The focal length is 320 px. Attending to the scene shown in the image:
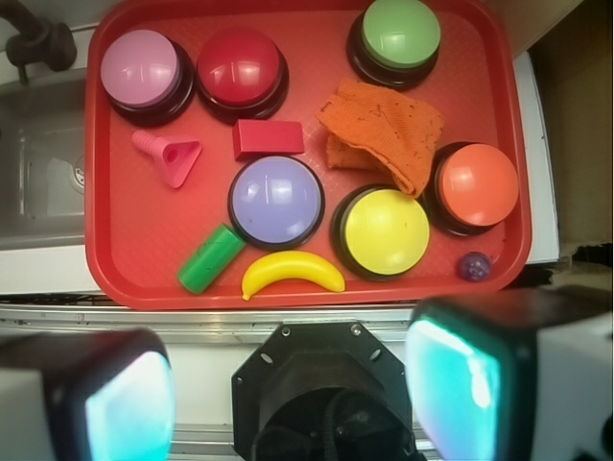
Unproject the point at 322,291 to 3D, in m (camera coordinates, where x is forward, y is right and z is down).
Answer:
(0.275, 0.027, 0.049)

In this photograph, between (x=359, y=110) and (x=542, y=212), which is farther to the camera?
(x=542, y=212)

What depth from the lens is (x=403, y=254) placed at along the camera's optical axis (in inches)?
10.23

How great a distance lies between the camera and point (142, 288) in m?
0.28

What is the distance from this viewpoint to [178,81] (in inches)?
10.65

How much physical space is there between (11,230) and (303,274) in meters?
0.29

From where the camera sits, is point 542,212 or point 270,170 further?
point 542,212

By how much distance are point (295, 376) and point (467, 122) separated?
0.29 meters

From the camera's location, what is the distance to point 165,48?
0.869 ft

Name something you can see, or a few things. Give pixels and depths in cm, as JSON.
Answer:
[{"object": "purple-blue dome button", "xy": [276, 201], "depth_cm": 25.5}, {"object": "red tray", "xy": [106, 250], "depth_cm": 28.0}, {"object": "red wedge-like block", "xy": [267, 137], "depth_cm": 28.0}, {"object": "small purple ball", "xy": [475, 266], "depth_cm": 28.1}, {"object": "yellow button", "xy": [386, 231], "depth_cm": 25.7}, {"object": "pink button", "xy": [142, 67], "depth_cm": 26.2}]

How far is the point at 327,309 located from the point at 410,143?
6.29 inches

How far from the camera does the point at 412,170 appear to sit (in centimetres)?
24.8

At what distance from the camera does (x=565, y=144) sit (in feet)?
1.06

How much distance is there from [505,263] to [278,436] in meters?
0.26

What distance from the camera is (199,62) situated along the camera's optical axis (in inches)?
10.72

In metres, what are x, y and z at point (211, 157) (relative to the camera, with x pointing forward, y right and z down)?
(0.291, -0.074, -0.071)

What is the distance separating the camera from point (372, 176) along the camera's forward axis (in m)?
0.29
